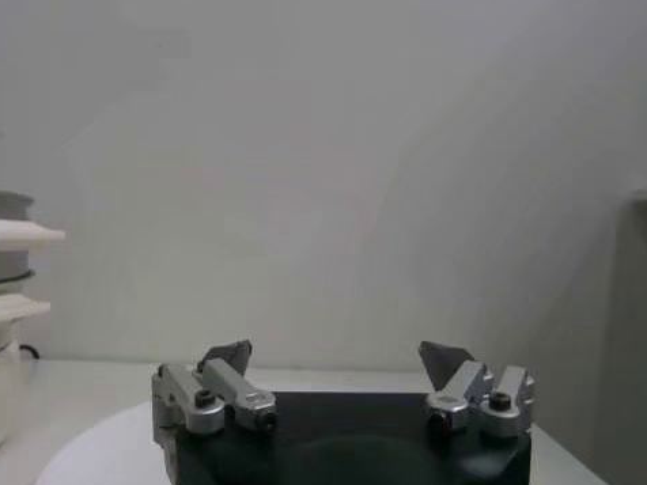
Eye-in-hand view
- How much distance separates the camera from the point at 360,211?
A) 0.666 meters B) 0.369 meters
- A
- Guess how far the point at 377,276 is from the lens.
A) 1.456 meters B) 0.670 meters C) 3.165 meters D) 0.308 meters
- B
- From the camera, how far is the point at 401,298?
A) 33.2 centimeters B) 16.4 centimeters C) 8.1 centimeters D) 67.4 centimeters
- D
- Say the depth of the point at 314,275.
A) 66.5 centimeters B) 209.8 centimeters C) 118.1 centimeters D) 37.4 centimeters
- A
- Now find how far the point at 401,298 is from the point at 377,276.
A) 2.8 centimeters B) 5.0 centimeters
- B
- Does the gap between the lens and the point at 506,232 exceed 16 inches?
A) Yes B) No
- A
